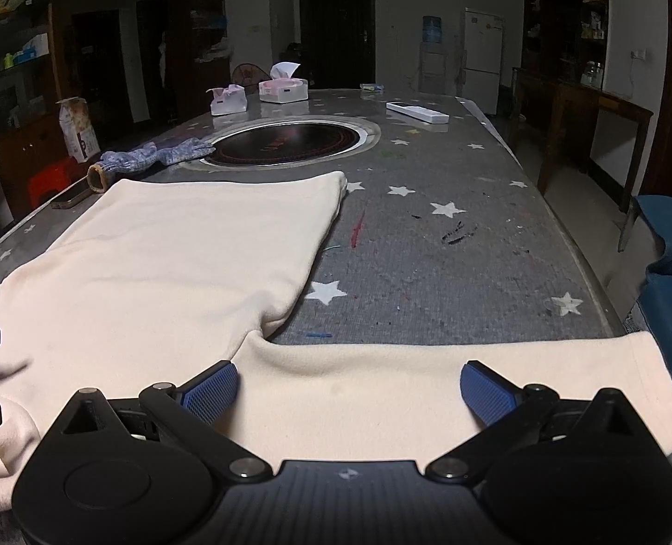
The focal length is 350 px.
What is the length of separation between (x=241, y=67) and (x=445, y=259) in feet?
14.652

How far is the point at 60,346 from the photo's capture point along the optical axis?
0.163 meters

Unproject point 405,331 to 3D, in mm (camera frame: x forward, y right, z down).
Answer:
(179, 37, 31)

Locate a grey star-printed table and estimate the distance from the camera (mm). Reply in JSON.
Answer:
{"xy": [441, 249], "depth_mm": 239}

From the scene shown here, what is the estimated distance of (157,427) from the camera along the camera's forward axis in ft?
0.223

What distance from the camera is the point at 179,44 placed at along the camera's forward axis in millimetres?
2948

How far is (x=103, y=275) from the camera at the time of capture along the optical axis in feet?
0.724

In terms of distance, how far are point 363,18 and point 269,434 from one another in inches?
202.67

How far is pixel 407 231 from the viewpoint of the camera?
25.9 cm

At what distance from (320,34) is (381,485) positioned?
5215 millimetres

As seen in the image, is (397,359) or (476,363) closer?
(476,363)

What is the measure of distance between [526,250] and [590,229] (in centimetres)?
191.3

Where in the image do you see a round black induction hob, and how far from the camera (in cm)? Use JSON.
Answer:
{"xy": [288, 140], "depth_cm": 49.9}

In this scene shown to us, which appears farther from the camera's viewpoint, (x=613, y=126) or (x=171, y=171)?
(x=613, y=126)

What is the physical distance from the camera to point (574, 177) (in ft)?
7.346

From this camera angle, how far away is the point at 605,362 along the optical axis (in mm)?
130

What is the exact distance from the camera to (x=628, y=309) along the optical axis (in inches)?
30.16

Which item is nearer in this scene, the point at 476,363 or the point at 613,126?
the point at 476,363

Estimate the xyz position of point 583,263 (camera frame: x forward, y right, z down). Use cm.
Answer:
(22.4, 19.8, -0.9)
